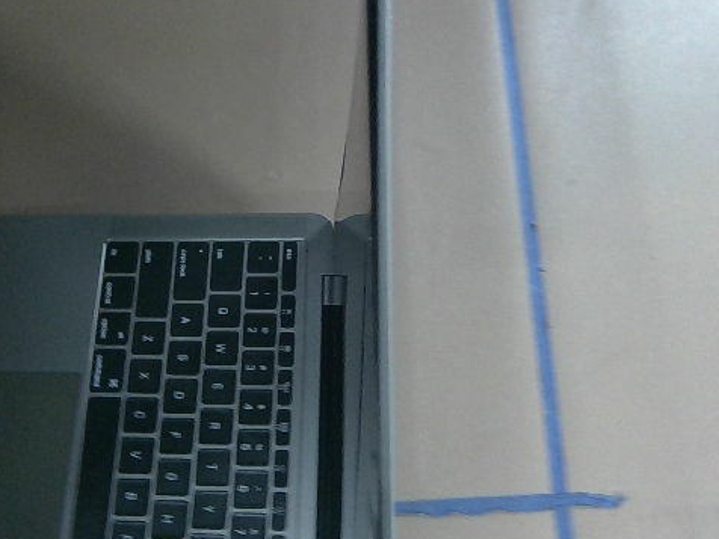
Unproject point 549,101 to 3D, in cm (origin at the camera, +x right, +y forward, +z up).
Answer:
(12.6, 47.4, 11.2)

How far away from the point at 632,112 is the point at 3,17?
40.8 cm

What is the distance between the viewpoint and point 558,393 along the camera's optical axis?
0.416m

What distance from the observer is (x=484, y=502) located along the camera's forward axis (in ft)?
1.277

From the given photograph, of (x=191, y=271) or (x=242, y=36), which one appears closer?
(x=191, y=271)

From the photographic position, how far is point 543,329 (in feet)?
1.397

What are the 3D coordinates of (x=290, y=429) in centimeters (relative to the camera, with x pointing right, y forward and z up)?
(-3.5, 35.6, -8.1)

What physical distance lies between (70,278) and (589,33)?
38.0 cm

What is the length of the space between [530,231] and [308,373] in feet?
0.567

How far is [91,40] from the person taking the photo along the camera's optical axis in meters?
0.421

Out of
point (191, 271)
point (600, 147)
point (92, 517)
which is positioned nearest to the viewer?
point (92, 517)

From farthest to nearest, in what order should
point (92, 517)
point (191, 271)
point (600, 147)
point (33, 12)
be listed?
point (600, 147)
point (33, 12)
point (191, 271)
point (92, 517)

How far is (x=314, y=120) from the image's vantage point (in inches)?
17.16

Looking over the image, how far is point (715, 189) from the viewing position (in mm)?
479

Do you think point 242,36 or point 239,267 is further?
point 242,36

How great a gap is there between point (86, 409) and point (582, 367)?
0.280 meters

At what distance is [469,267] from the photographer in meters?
0.428

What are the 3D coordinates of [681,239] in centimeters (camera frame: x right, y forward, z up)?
(20.9, 46.3, 2.0)

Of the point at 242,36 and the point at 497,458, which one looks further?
the point at 242,36

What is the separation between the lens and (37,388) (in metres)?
0.351

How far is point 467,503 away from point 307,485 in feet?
0.312

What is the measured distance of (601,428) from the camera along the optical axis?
41.5cm

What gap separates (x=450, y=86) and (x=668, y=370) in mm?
223
